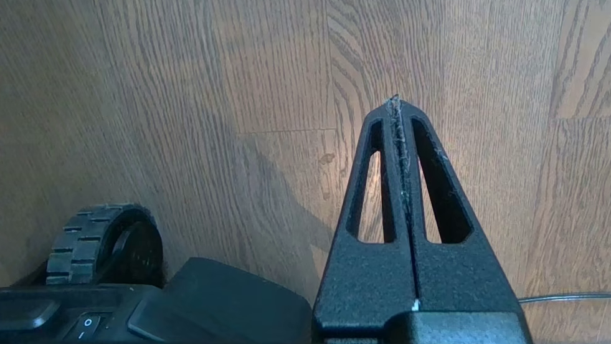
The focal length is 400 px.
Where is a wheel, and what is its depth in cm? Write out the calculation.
Position in the image: (108, 243)
Edges: (54, 243), (161, 245)
Apparent size = sqrt((161 - 54)**2 + (245 - 243)**2) = 107 px
True size ~ 12.1 cm
Depth = focal length * true size / apparent size = 400 * 12.1 / 107 = 45.2 cm
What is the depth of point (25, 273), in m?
0.585
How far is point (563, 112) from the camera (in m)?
0.457
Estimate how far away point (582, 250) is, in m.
0.533
